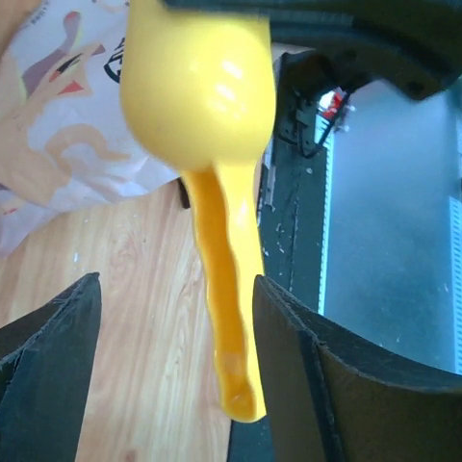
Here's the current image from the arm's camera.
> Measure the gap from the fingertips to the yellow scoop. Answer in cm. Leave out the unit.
7.3
